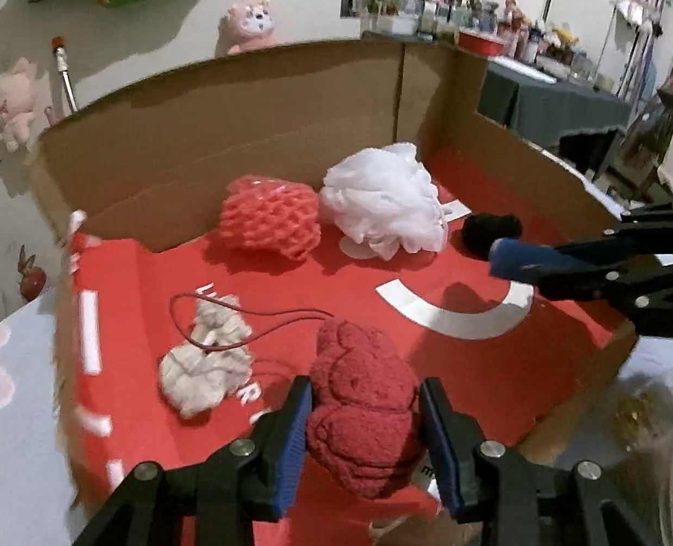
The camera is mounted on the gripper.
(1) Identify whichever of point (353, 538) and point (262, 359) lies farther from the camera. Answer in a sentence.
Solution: It's point (262, 359).
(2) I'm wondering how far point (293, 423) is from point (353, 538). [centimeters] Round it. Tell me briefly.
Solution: Looks like 8 centimeters.
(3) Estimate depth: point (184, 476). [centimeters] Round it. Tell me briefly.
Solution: 7 centimeters or so.
